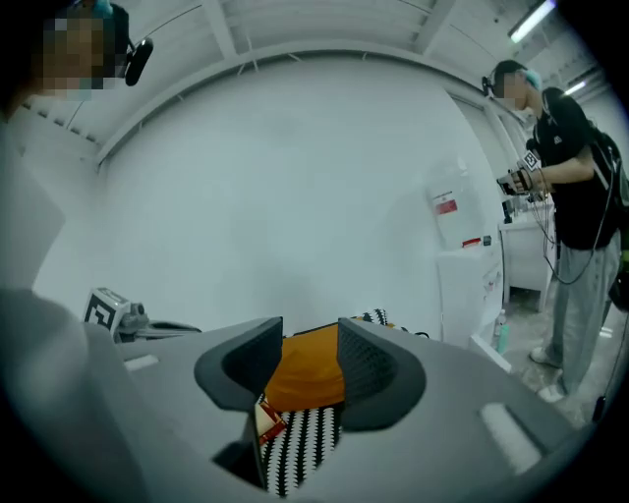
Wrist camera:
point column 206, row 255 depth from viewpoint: 78.7 centimetres.
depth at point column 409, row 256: 81.1 centimetres.
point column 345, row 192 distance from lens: 81.7 centimetres.
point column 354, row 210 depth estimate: 81.7 centimetres.
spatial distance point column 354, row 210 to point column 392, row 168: 41.2 centimetres.
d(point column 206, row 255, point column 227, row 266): 15.8 centimetres.
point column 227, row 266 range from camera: 79.1 centimetres.
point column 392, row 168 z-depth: 82.4 centimetres.
